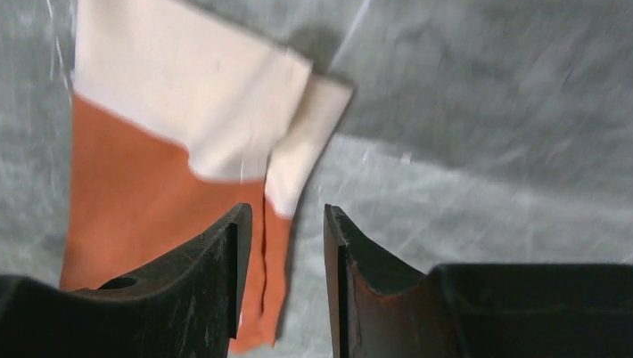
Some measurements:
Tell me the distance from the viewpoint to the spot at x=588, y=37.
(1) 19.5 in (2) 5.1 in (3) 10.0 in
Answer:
(2) 5.1 in
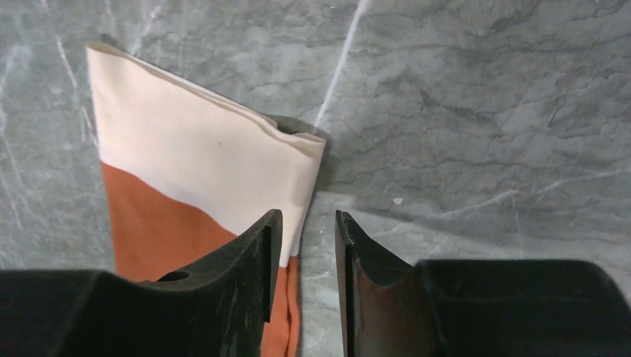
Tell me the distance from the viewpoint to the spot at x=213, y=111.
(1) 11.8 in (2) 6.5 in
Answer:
(2) 6.5 in
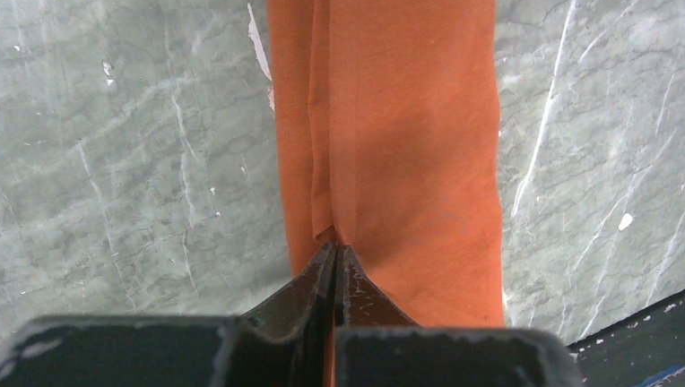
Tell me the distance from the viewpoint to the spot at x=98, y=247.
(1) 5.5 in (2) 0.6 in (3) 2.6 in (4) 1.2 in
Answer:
(1) 5.5 in
